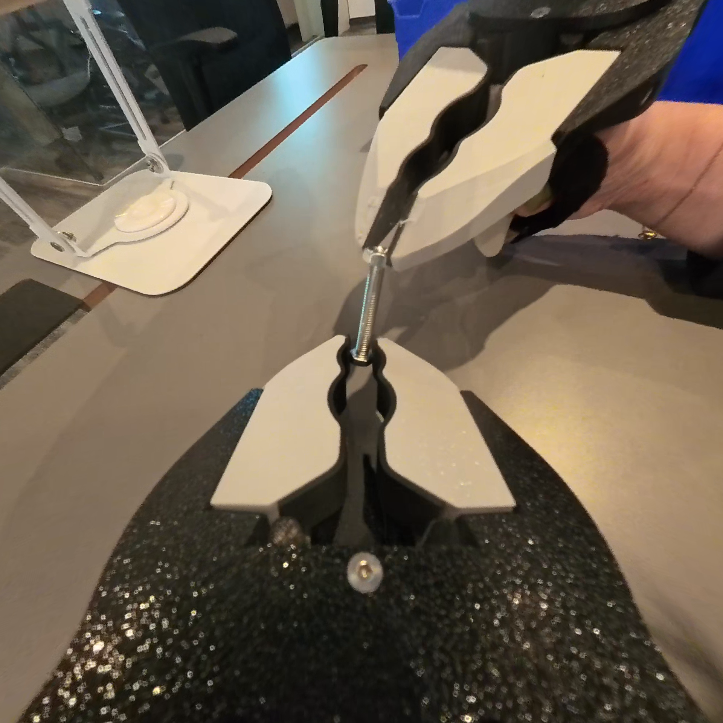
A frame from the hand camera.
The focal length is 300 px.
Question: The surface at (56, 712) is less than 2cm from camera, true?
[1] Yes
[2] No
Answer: 2

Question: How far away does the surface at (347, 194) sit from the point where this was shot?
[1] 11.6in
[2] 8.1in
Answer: 1

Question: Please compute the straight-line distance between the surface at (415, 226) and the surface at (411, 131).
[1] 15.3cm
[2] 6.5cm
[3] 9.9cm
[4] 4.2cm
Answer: 4

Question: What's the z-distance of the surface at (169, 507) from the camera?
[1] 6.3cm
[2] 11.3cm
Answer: 1

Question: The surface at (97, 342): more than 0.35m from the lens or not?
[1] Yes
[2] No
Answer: 2

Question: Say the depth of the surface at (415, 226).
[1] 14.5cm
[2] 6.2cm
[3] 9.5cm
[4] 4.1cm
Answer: 3

